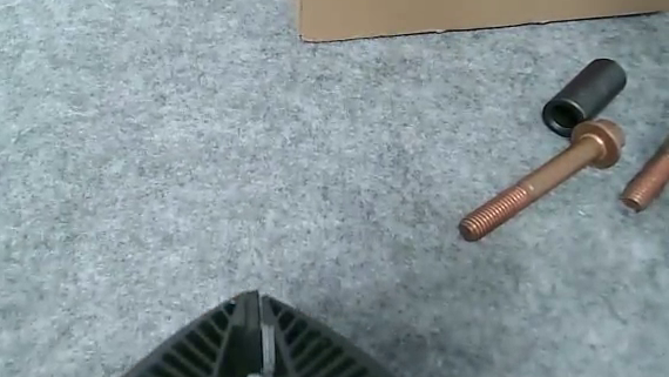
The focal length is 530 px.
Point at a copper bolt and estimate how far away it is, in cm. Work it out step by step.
Pixel: (596, 141)
Edge pixels: (463, 218), (621, 130)
Size in pixels = √((621 - 463)² + (218 - 130)²) = 181 px
True size ≈ 7.1 cm
Depth = focal length × true size / size in pixels = 530 × 7.1 / 181 = 20.8 cm
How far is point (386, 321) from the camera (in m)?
0.182
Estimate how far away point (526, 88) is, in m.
0.237
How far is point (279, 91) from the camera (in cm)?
23.5
